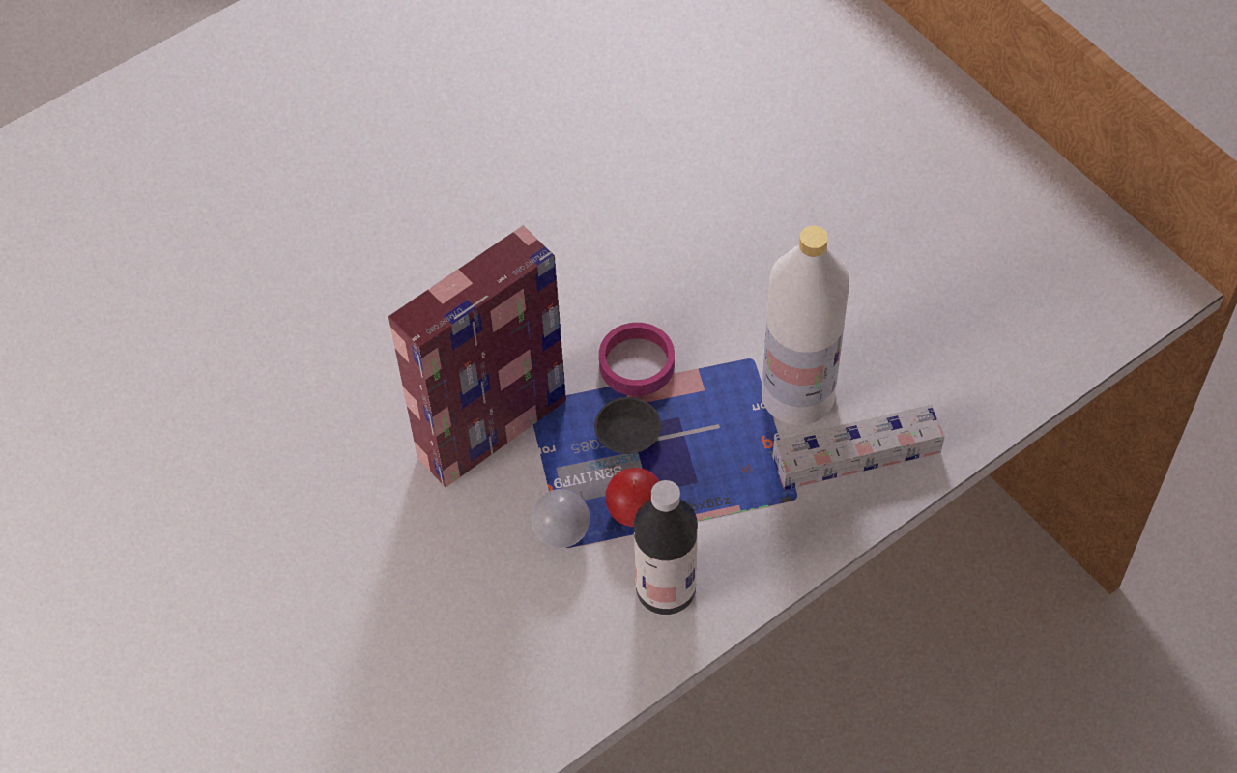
Q: What distance is pixel (715, 1) from the camera at?
(1) 2.75 metres (2) 1.43 metres
A: (1)
Q: Which would the camera see as farther away: pixel (959, 506) or pixel (682, 553)?
(1) pixel (959, 506) (2) pixel (682, 553)
A: (1)
Q: distance from camera to the ball near (560, 518)?
(1) 10.19 metres (2) 2.24 metres (3) 4.77 metres
A: (2)
